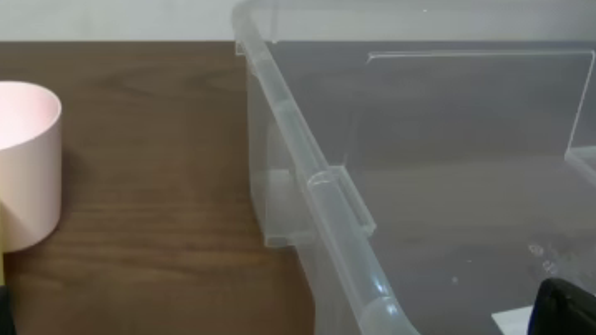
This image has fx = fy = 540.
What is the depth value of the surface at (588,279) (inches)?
14in
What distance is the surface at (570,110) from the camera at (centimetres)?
45cm
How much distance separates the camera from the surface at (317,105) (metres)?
0.38m
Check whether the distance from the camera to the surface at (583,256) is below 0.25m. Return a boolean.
false
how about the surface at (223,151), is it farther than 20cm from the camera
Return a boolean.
true
